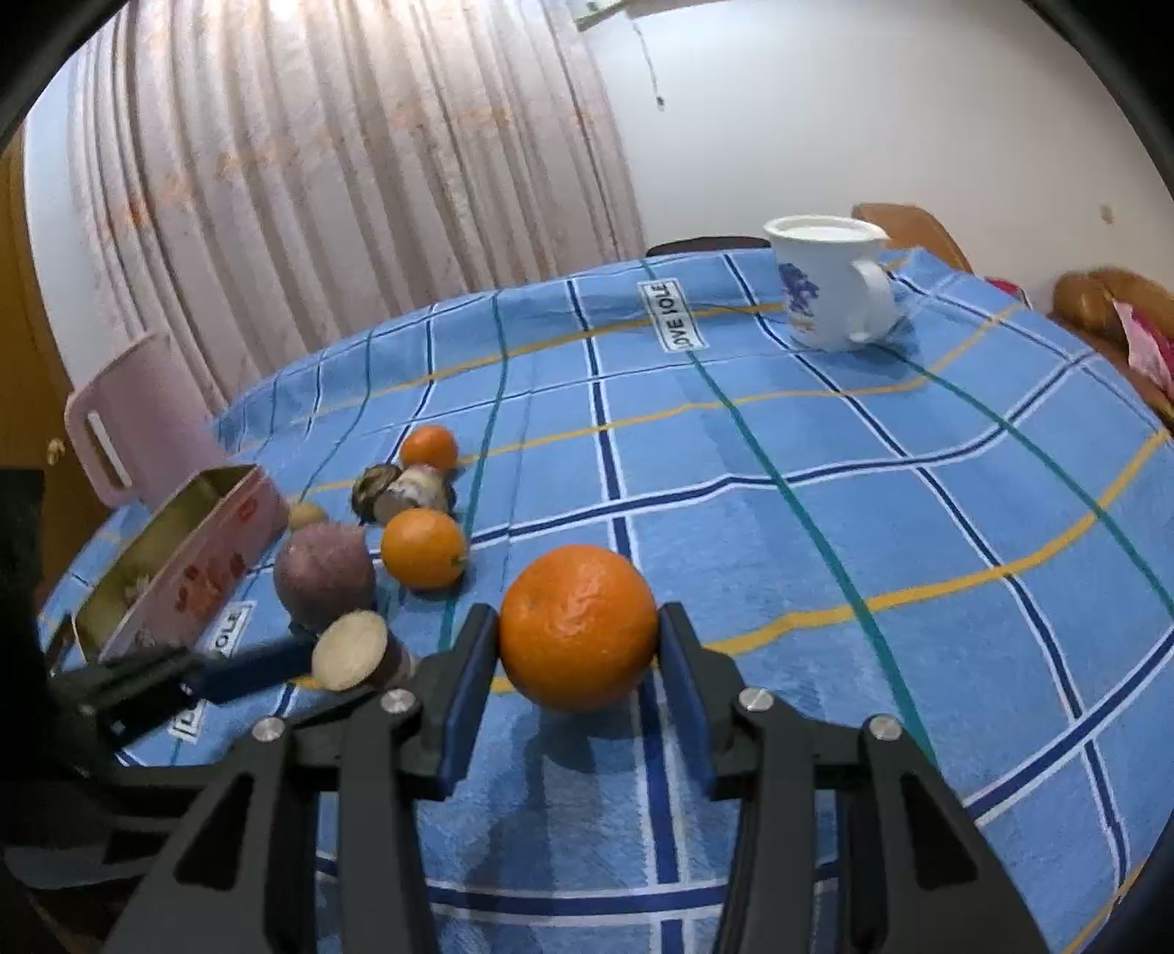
Which of the white cup or the orange at (577, 634) leaves more empty space between itself and the bottom of the image? The white cup
Would taping a card over the right half of the image leave the white cup mostly uncovered? No
If the picture were gradually cropped from its right side, which of the orange at (577, 634) or the white cup would survive longer? The orange
If objects were handed over in order from the top of the image to the bottom, which of the white cup or the orange at (577, 634) would be handed over last? The orange
If the white cup is ranked as more distant from the camera than the orange at (577, 634), is that ranking correct or wrong? Correct
